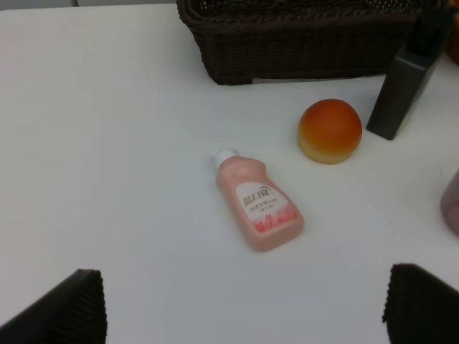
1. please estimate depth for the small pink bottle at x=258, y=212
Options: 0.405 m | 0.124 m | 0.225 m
0.405 m
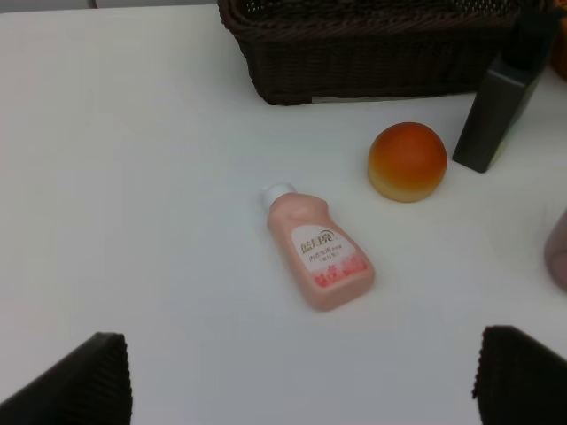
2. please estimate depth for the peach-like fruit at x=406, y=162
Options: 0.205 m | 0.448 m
0.448 m
